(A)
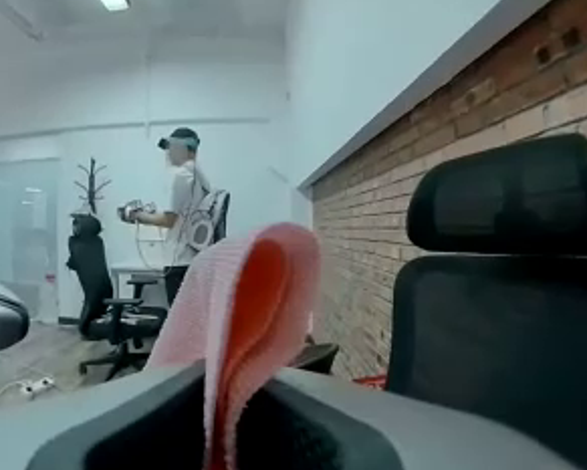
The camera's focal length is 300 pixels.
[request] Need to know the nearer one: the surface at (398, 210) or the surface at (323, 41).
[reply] The surface at (398, 210)
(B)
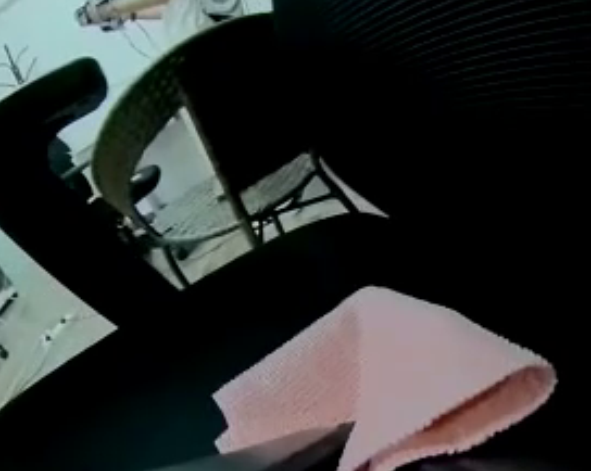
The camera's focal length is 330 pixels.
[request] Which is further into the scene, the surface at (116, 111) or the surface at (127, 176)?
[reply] The surface at (127, 176)
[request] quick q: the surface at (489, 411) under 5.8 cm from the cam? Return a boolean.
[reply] False
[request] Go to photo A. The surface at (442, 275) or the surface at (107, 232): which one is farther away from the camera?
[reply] The surface at (107, 232)
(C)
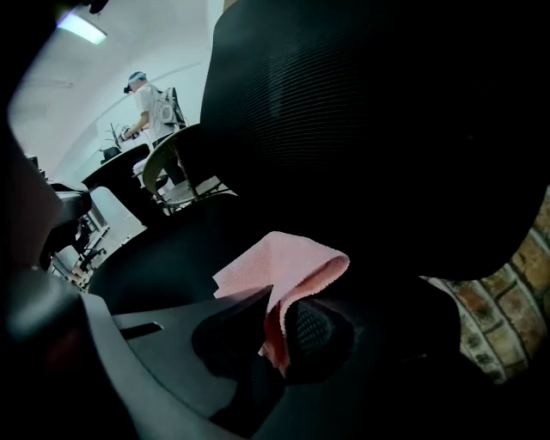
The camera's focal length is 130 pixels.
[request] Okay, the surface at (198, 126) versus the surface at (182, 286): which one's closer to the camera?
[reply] The surface at (182, 286)
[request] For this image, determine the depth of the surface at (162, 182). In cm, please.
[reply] 130 cm
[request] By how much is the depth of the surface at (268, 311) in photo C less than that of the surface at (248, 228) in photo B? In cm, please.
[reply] 54 cm
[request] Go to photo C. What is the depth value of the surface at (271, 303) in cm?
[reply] 9 cm
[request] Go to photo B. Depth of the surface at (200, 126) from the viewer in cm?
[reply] 51 cm
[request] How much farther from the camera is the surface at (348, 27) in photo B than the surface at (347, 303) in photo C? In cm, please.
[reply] 10 cm
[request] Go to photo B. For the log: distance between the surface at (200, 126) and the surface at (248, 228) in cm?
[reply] 20 cm
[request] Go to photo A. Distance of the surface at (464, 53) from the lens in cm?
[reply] 59 cm
